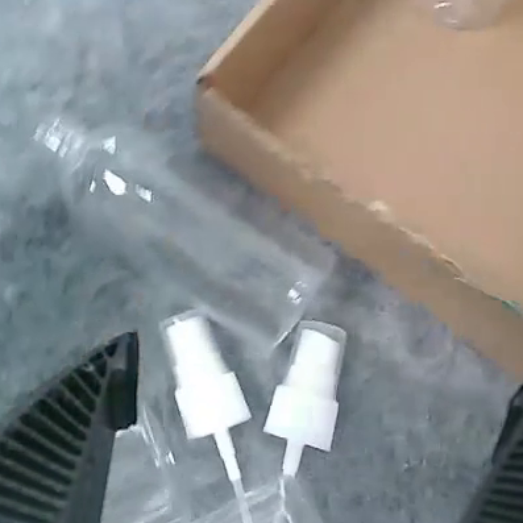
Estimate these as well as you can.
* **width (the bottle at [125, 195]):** 0.04 m
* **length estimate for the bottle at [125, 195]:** 0.13 m
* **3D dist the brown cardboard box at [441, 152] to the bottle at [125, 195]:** 0.13 m
